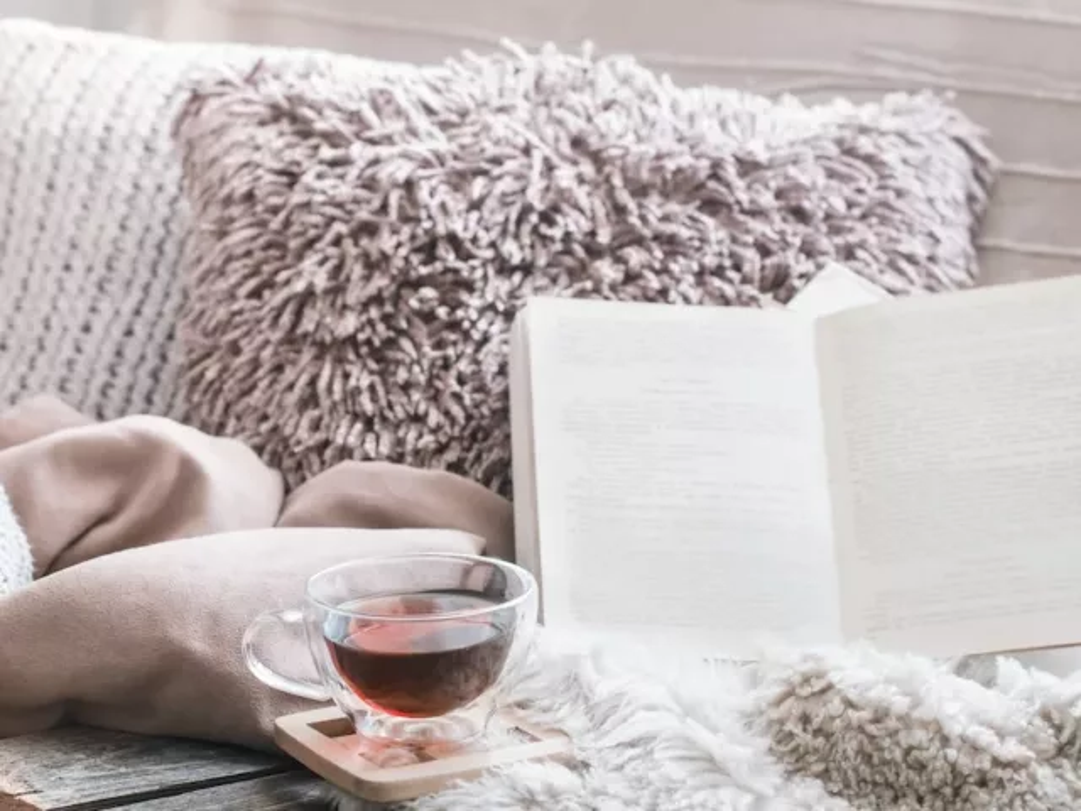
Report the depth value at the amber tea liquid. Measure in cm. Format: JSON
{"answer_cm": 76.7}
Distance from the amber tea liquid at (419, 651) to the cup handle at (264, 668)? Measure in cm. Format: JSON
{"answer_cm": 7.5}
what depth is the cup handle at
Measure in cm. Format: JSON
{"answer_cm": 79.7}
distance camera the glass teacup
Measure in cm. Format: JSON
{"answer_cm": 76.9}
